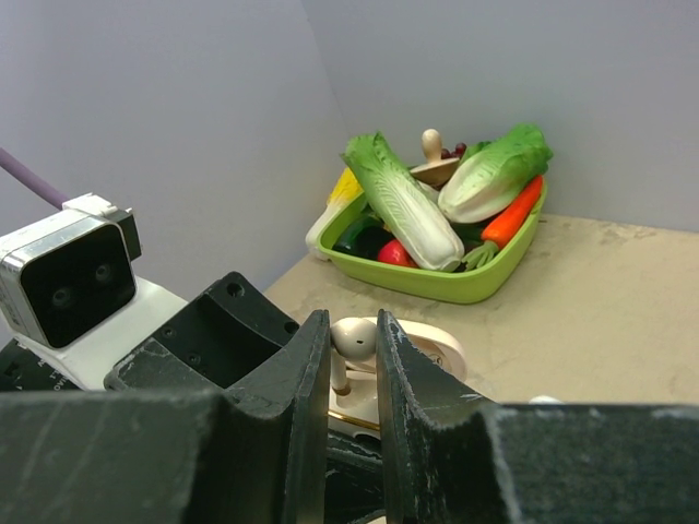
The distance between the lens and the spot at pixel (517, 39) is 59 centimeters.
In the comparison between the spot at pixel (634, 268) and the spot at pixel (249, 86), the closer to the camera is the spot at pixel (634, 268).
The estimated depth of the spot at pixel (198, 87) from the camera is 71 centimeters.
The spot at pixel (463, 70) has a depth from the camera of 68 centimeters.
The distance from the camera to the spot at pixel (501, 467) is 3 centimeters.
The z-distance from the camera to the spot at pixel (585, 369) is 49 centimeters.
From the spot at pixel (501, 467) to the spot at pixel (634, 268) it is 66 centimeters.
